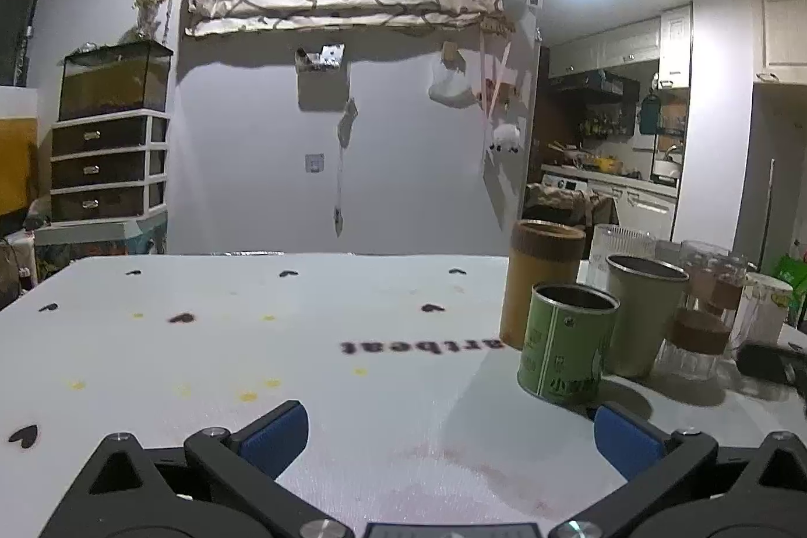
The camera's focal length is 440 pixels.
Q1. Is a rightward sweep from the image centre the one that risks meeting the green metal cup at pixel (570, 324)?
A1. yes

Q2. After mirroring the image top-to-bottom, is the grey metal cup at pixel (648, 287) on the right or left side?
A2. right

